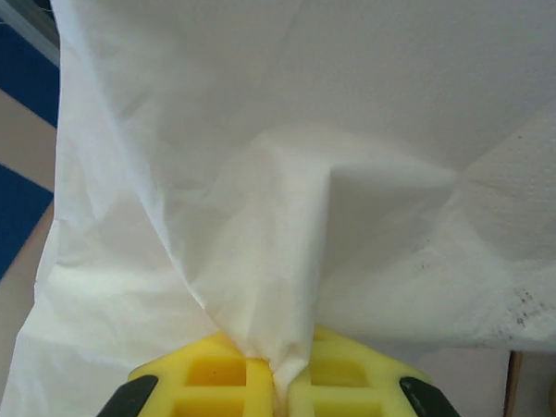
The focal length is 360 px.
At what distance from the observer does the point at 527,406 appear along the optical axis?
0.371m

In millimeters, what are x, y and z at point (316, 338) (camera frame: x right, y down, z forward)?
(8, 28, 78)

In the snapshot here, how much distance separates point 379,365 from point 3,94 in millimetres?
764

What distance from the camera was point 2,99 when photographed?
609mm

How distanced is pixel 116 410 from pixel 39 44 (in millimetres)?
768

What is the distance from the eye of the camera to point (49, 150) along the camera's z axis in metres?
0.685

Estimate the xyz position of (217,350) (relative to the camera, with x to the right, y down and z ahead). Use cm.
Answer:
(-1.2, 2.9, 7.3)

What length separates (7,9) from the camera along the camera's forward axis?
0.579m

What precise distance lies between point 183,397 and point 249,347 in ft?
0.059

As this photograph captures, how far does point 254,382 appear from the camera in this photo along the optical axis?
6.3cm

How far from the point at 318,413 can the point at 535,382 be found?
436 millimetres

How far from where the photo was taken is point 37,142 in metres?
0.665

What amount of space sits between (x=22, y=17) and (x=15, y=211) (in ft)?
1.093

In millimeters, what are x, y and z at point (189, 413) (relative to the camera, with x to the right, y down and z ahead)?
(-15, 34, 60)

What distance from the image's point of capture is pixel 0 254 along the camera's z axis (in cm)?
64.1

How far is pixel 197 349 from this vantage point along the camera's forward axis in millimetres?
73

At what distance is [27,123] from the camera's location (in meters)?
0.645

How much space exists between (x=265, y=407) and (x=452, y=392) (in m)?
0.405
